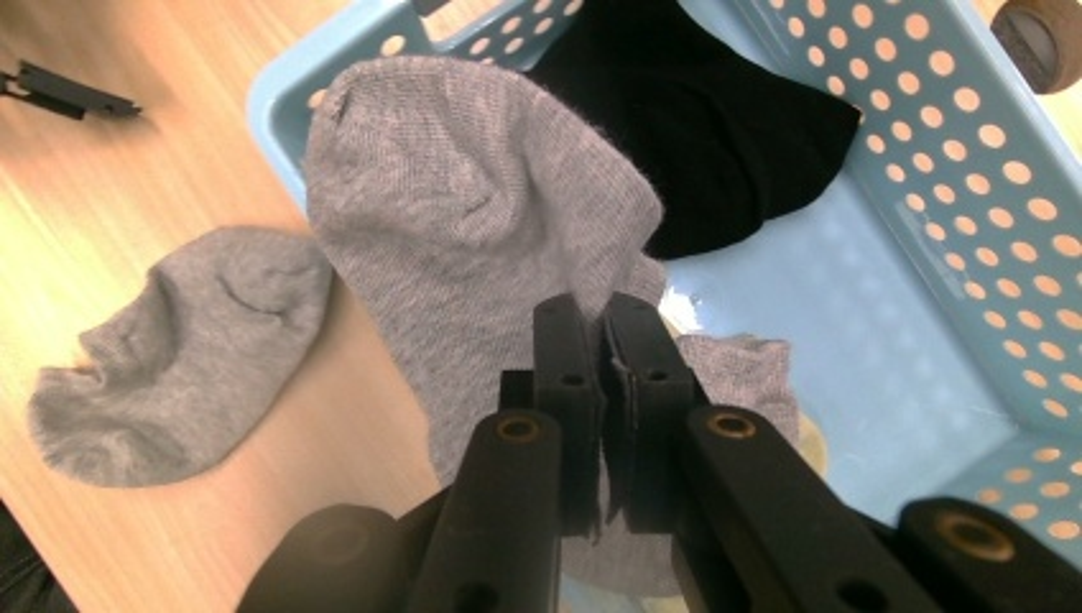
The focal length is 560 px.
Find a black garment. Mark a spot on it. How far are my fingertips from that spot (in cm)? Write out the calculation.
Where the fingertips would meet: at (583, 338), depth ≈ 11.2 cm
Black garment: at (733, 136), depth ≈ 23.0 cm
Ahead = object depth - fingertip depth = 23.0 - 11.2 = 11.8 cm
Right of the fingertips ≈ 7.2 cm
Down from the fingertips ≈ -7.7 cm
Distance = √(ahead² + right² + down²) = √(11.8² + 7.2² + (-7.7)²) = 15.8 cm
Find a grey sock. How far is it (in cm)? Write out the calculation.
Pixel: (141, 417)
Edge pixels: (134, 302), (251, 427)
Size in the image = √((251 - 134)² + (427 - 302)²) = 171 px
Real size ≈ 7.2 cm
Depth = focal length · real size / size in the image = 560 · 7.2 / 171 = 23.6 cm
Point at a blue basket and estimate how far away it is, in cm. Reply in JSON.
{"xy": [914, 279], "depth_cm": 25.4}
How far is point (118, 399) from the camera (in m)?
0.247
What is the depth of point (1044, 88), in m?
0.252
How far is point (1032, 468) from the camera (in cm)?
23.3
